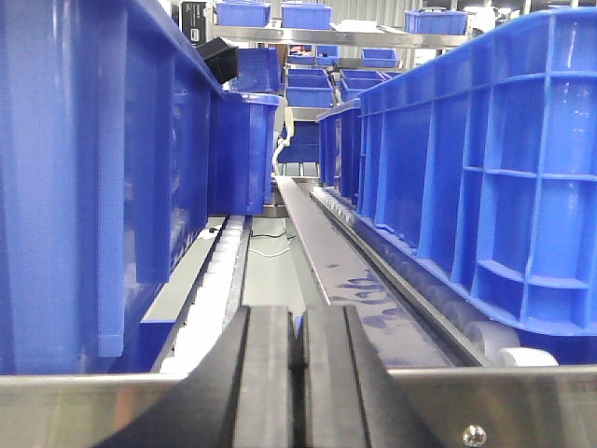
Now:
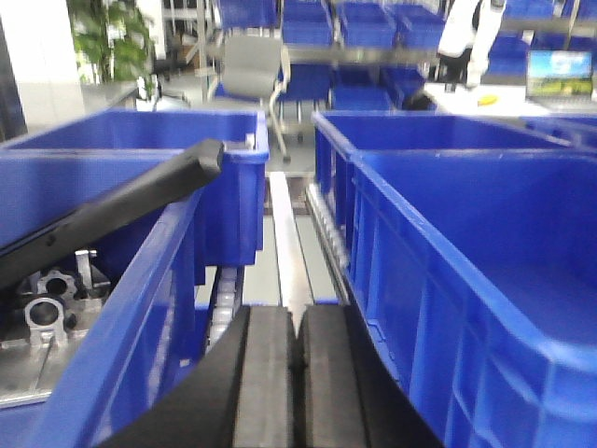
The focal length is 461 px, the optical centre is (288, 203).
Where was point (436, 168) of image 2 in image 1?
hidden
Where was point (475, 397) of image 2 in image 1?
[485, 146]
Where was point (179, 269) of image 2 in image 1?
[194, 136]
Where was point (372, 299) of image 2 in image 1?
[380, 204]
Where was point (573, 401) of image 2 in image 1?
[576, 61]
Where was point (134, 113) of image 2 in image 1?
hidden
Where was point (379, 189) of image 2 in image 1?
[384, 86]
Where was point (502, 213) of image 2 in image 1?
hidden
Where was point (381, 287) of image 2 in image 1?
[389, 186]
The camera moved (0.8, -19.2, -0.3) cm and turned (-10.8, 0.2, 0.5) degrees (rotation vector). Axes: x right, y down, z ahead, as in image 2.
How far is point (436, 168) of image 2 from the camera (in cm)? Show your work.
Match in image 1: hidden, so can't triangulate
Depth by eye ≈ 60.9 cm
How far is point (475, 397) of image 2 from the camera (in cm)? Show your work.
Match in image 1: (485, 146)
Lens distortion: small
Without the rotation = (485, 146) rotated by (10.8, -0.2, -0.5) degrees = (491, 53)
Parallax in y = 53 − 397 = -344 px
Pixels from centre = 53 − 203 = -150 px
Depth = (focal length × move down − pixels from centre × move ahead) / parallax = (461 × (-19.2) − (-150) × (-0.3)) / (-344) = (-8851.2 − 45) / (-344) = -8896.2 / (-344) = 25.9 cm
